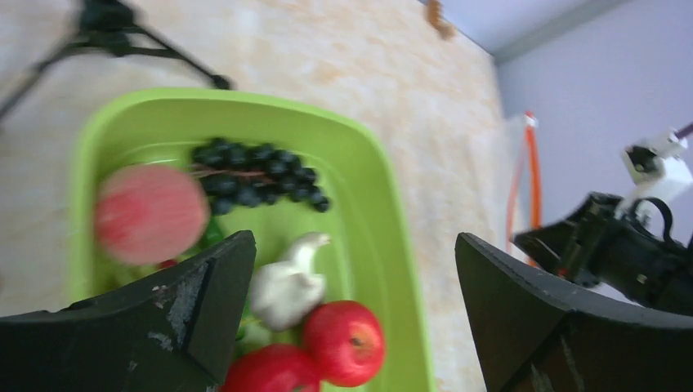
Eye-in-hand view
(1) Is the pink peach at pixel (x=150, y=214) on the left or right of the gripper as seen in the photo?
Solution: My answer: left.
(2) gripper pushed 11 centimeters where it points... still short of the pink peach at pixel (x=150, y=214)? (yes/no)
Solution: No.
